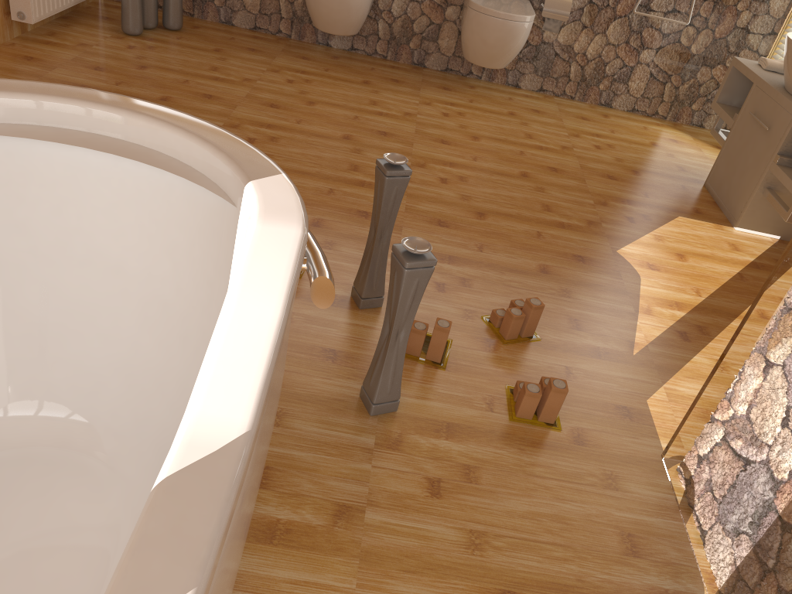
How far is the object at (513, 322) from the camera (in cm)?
209.9
